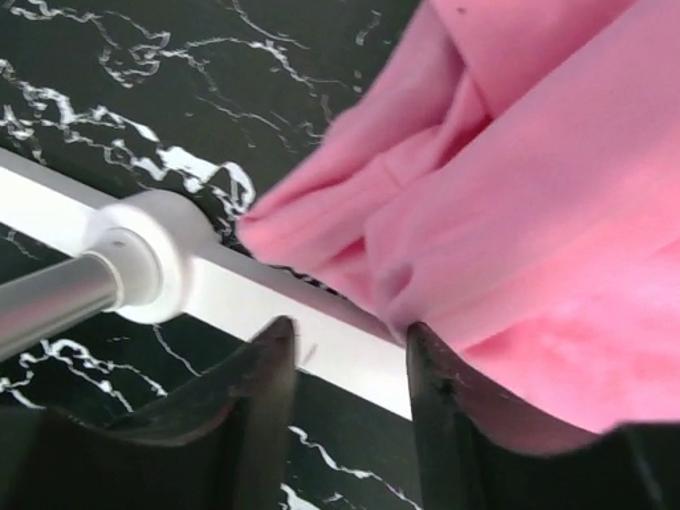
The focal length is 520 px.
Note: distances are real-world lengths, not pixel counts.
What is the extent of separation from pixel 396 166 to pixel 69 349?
0.748 feet

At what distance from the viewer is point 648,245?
0.138 m

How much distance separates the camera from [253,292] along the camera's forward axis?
0.711 feet

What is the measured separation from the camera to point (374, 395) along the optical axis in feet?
0.683

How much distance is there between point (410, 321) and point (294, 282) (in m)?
0.076

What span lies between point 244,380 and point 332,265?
0.100 meters

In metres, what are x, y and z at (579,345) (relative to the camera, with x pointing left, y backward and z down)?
(-0.082, -0.173, 0.031)

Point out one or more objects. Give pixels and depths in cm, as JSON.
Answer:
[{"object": "white bar", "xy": [13, 187], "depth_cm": 25.3}, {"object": "metal pole", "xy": [13, 318], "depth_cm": 17.3}]

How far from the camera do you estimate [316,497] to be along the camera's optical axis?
25.8 centimetres

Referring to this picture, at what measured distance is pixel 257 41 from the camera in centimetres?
21.2

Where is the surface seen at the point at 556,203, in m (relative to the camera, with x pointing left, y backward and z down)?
(-0.059, -0.138, -0.014)

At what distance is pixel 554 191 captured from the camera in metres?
0.138

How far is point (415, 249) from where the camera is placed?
0.158 metres

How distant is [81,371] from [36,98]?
14.9 cm

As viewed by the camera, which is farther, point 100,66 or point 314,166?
point 100,66

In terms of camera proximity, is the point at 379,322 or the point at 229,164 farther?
the point at 229,164

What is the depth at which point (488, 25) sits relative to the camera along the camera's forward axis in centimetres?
15.9

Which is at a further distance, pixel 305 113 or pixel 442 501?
pixel 305 113
